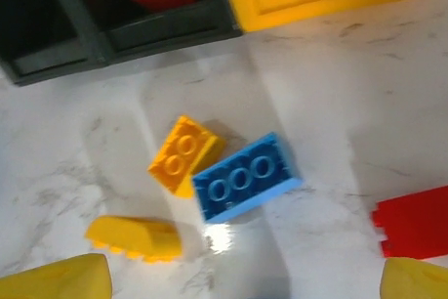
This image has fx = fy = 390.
Looking at this photo, which direction (right or left) should the gripper shift to line up with the yellow lego seen at (x=184, y=152)?
A) left
B) right
A)
Is the gap between the gripper fingertips and the blue lego seen at (x=246, y=176) at most 20 centimetres, measured in a straight line?
A) No
B) Yes
B)
